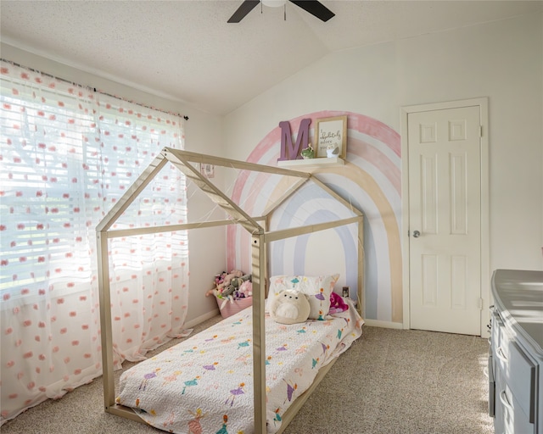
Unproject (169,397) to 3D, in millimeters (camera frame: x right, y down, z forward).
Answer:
(-562, 995, 2080)

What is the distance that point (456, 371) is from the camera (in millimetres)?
2697

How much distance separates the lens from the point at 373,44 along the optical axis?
358 centimetres

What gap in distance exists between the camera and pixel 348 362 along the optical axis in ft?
9.49

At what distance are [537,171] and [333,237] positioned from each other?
5.98 feet

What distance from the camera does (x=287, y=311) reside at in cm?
302

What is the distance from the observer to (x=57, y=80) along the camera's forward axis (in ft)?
8.27

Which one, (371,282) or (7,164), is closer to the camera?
(7,164)

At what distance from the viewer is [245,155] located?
424 centimetres

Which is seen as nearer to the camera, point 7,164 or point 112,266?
point 7,164

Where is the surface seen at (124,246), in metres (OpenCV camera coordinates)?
(-1.16, 0.23, 2.99)

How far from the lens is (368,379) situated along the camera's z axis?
103 inches

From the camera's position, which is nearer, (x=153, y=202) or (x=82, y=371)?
(x=82, y=371)

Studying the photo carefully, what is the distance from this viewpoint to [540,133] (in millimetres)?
3066

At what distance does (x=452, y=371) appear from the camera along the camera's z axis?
2.70 m

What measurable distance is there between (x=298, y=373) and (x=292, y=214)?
6.50 feet

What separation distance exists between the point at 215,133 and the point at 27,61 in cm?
205

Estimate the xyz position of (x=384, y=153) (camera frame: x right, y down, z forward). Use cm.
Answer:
(108, -61, 359)

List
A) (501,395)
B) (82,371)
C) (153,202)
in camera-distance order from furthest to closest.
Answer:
(153,202), (82,371), (501,395)

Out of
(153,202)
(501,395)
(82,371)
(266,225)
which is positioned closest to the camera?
(501,395)

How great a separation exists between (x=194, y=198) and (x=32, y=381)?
2022 millimetres

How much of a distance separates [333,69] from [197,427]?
10.8ft

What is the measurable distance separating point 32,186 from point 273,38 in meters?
2.16
